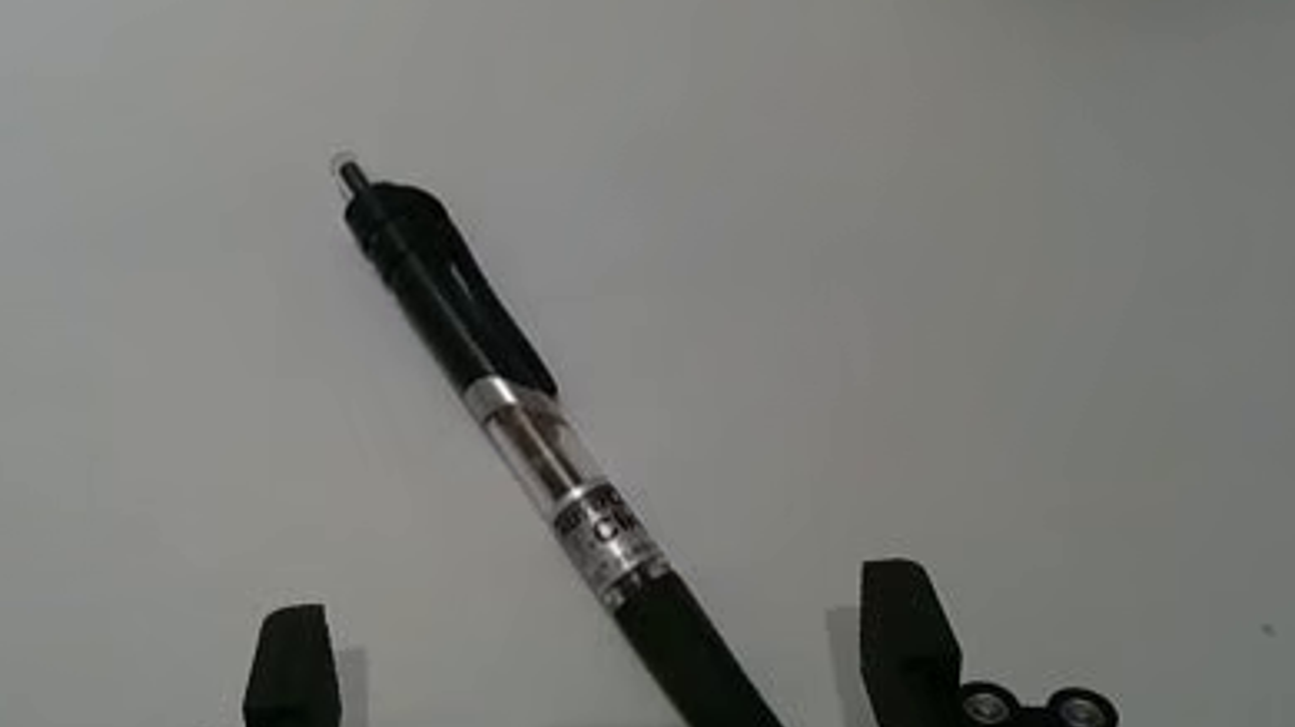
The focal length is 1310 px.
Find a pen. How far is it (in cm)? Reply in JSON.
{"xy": [546, 459], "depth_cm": 22.6}
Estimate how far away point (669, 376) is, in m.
0.235
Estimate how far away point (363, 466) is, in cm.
22.9
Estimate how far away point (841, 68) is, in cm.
26.1
